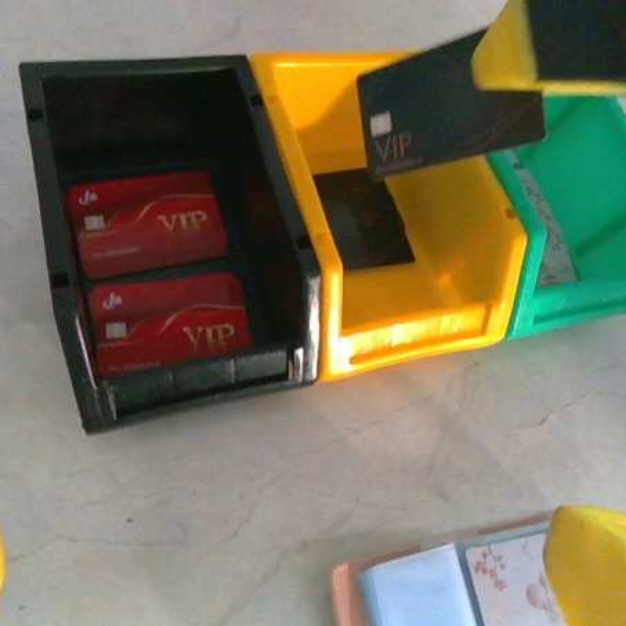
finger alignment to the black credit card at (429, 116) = 7.8 cm right / 5.2 cm up
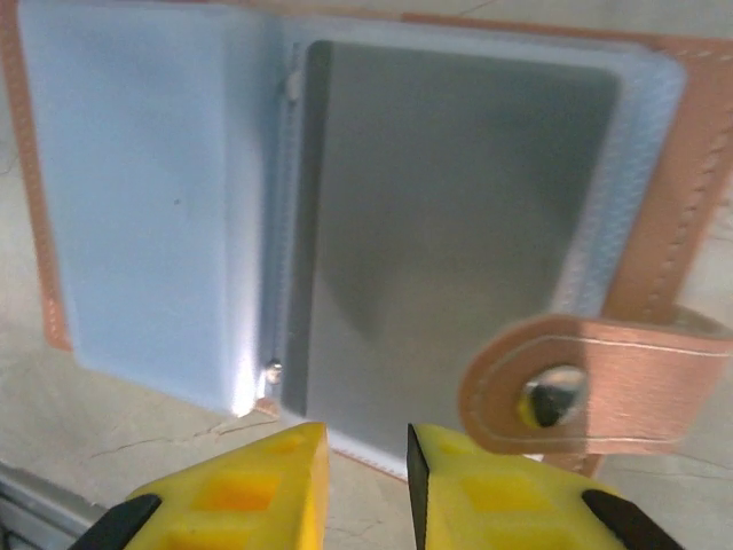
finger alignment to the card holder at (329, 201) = 0.8 cm left / 4.6 cm up
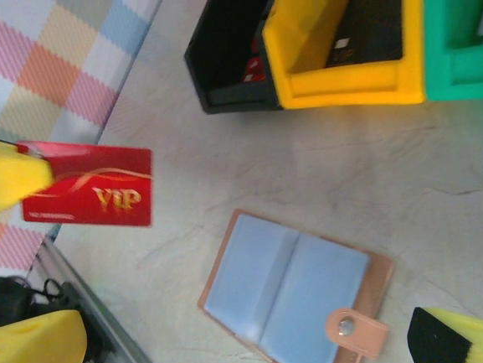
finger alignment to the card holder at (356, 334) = 6.4 cm right / 7.7 cm down
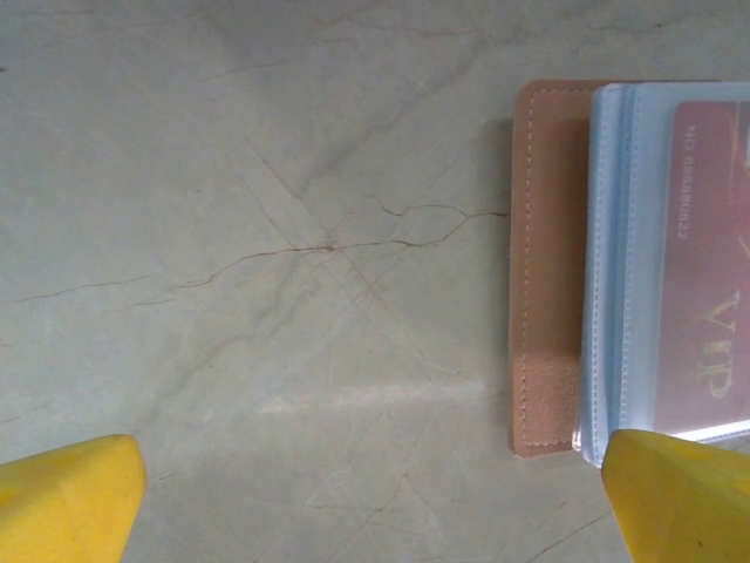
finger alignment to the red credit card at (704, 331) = 8.9 cm right / 0.7 cm up
